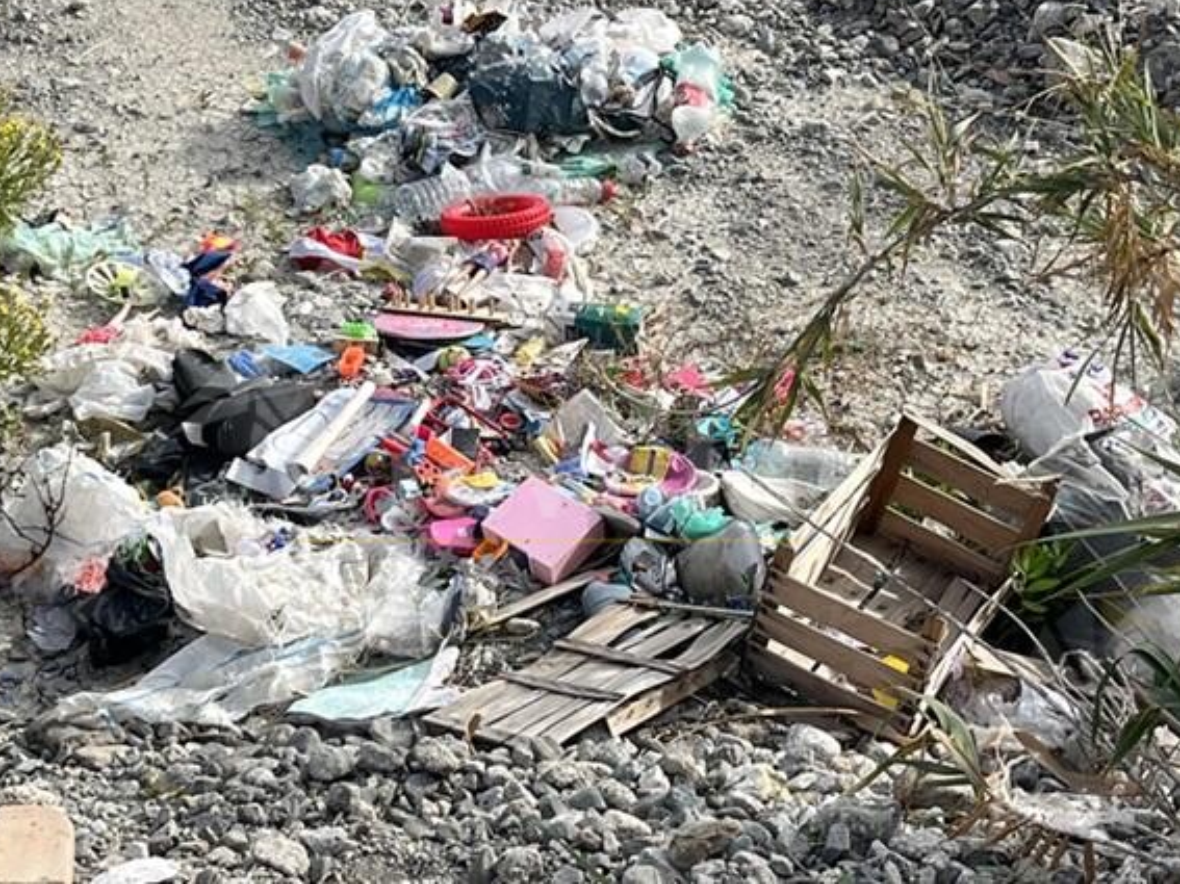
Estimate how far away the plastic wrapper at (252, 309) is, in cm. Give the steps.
Edges: (223, 325), (289, 325)
True size ≈ 18.4 cm
Apparent size = 289 - 223 = 66 px
Focal length ≈ 1910 px
Depth = focal length * true size / apparent size = 1910 * 18.4 / 66 = 532.5 cm
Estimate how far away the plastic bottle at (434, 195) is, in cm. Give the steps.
Edges: (394, 212), (471, 180)
True size ≈ 26.4 cm
Apparent size = sqrt((471 - 394)^2 + (212 - 180)^2) = 83 px
Depth = focal length * true size / apparent size = 1910 * 26.4 / 83 = 607.5 cm
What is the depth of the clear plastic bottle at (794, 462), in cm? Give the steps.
Edges: (744, 452), (848, 474)
True size ≈ 25.6 cm
Apparent size = sqrt((848 - 744)^2 + (474 - 452)^2) = 106 px
Depth = focal length * true size / apparent size = 1910 * 25.6 / 106 = 461.3 cm
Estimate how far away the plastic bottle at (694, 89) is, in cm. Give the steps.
Edges: (697, 43), (697, 148)
True size ≈ 36.0 cm
Apparent size = 148 - 43 = 105 px
Depth = focal length * true size / apparent size = 1910 * 36.0 / 105 = 654.9 cm
